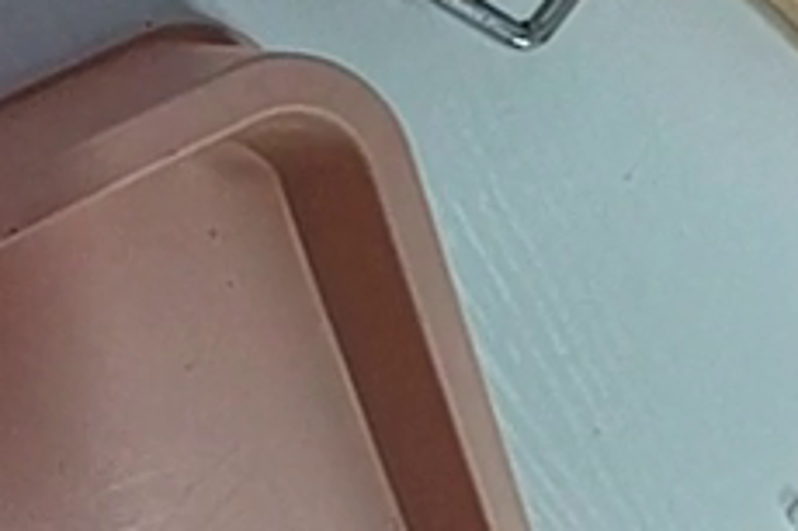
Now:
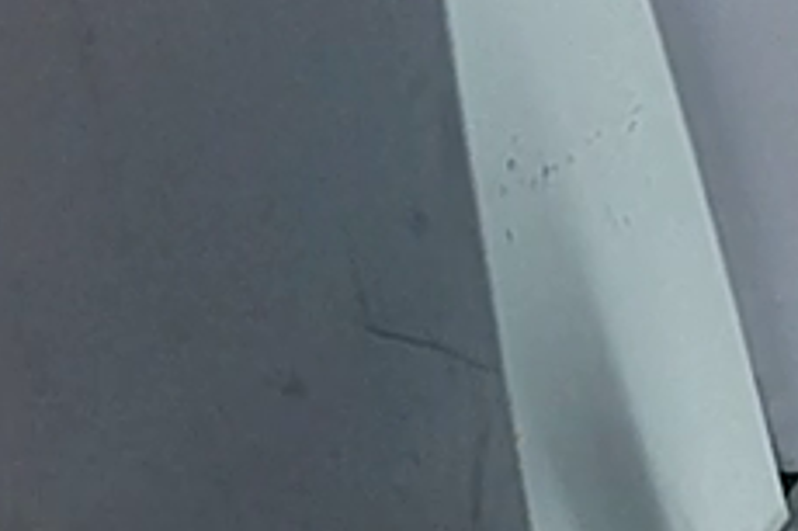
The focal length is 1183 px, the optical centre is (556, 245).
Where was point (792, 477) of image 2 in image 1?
out of view
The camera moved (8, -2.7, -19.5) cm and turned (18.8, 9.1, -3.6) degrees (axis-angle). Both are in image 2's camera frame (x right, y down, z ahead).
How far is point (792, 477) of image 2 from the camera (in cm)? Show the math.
Match in image 1: out of view, so can't triangulate
Estimated depth ≈ 76.2 cm
